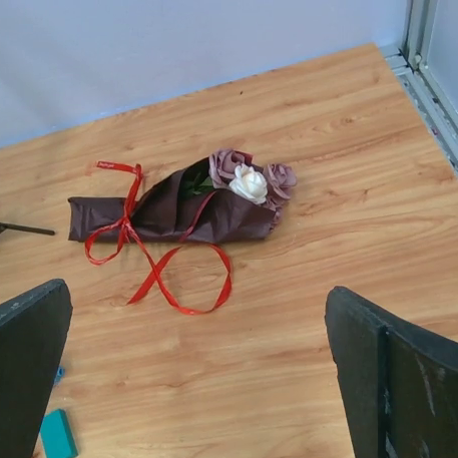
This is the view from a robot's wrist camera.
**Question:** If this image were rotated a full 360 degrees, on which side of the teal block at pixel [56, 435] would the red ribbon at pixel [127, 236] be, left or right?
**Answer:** right

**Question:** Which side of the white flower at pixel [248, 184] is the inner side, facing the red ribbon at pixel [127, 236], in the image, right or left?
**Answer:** left

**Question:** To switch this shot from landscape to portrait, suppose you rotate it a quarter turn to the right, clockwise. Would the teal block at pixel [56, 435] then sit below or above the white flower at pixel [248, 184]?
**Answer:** above

